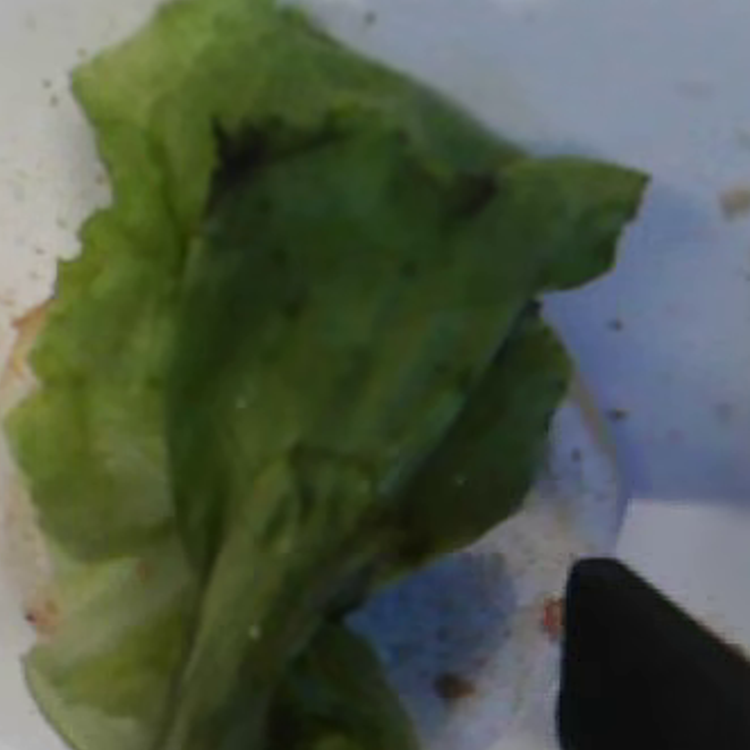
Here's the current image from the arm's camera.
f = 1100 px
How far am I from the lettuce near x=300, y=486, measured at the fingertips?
Measured from the fingertips, the lettuce near x=300, y=486 is 22 millimeters away.
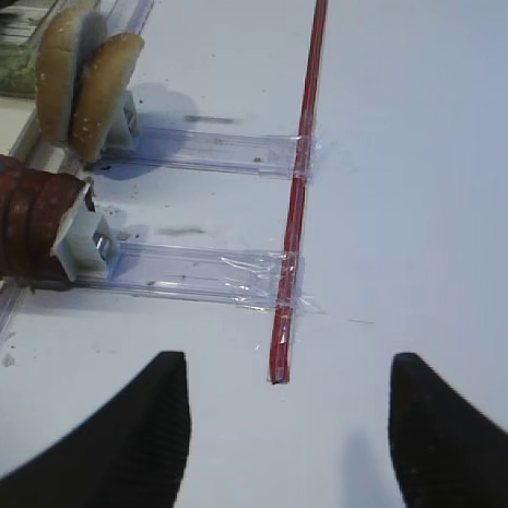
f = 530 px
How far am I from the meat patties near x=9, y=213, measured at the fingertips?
Measured from the fingertips, the meat patties near x=9, y=213 is 229 millimeters away.
